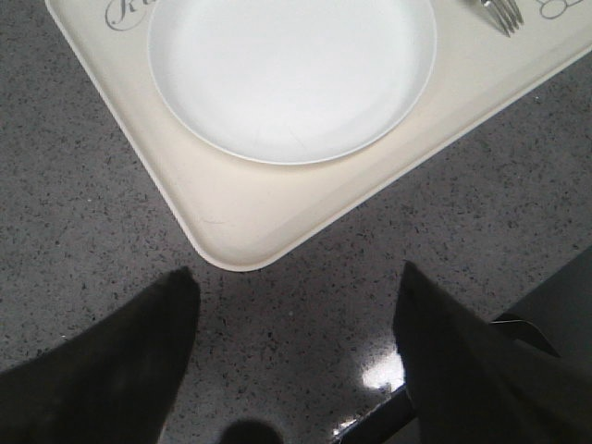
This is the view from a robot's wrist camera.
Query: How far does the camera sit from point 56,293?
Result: 0.266 m
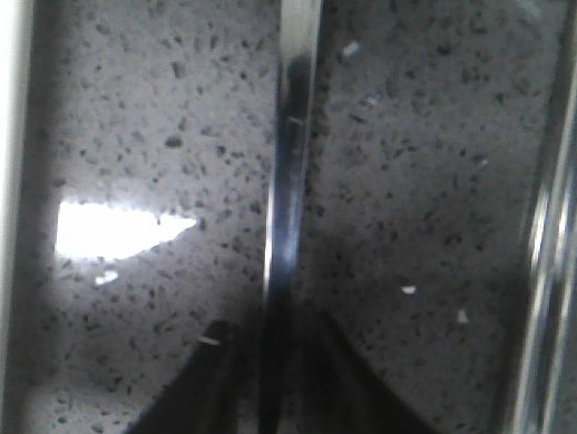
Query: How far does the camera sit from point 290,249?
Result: 0.121 m
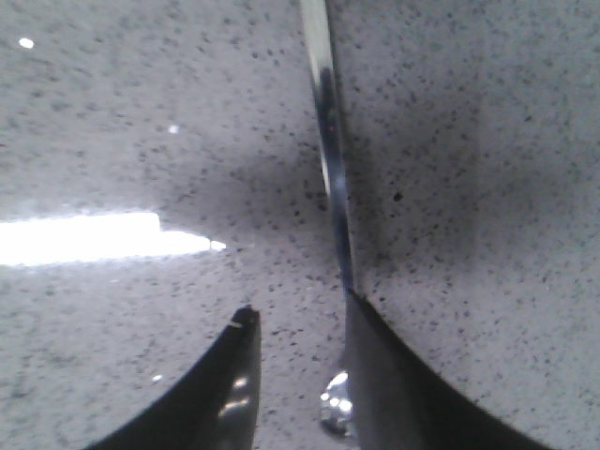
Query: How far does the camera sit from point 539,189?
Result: 0.179 m
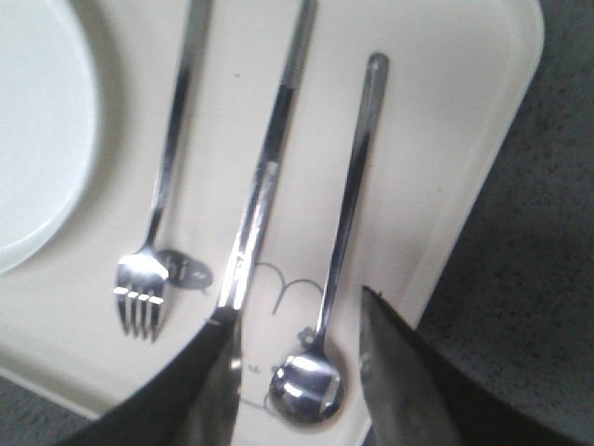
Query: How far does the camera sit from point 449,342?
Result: 0.218 m
